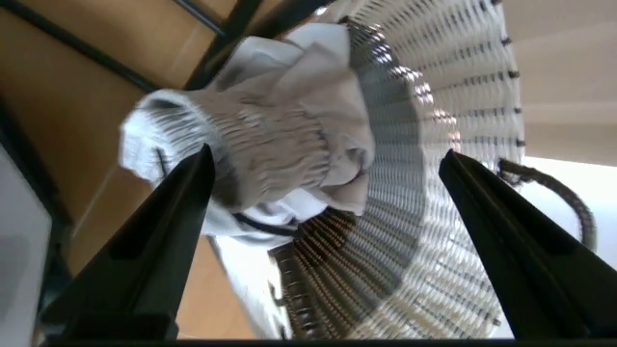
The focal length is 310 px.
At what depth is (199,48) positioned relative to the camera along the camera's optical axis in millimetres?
583

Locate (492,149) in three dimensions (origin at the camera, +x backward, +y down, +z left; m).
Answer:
(-0.388, -0.032, -0.226)

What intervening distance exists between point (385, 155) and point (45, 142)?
57.3cm

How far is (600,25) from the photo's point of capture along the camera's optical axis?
1.560 feet

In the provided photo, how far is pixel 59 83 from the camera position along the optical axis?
0.51 m

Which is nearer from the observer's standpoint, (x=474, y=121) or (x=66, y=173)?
(x=474, y=121)

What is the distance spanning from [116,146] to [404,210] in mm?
530

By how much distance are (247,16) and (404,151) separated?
1.278 ft

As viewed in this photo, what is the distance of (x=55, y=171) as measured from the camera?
1.757 ft

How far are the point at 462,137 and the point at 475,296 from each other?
8.29 inches

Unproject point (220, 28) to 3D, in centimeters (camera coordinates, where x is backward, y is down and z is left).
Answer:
(-58.5, -27.5, 16.6)

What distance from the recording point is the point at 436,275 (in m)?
0.47

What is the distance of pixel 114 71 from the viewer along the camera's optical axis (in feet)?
1.77

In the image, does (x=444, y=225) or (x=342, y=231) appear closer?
(x=444, y=225)

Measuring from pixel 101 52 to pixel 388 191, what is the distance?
1.796 feet

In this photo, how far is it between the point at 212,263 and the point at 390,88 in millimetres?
523

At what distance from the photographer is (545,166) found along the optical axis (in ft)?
2.59

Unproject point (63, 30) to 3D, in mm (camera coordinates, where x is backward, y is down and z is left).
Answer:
(-492, -231, 390)

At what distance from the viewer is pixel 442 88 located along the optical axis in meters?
0.41

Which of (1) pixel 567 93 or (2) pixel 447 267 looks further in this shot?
(1) pixel 567 93

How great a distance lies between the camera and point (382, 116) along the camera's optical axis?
51.4 cm
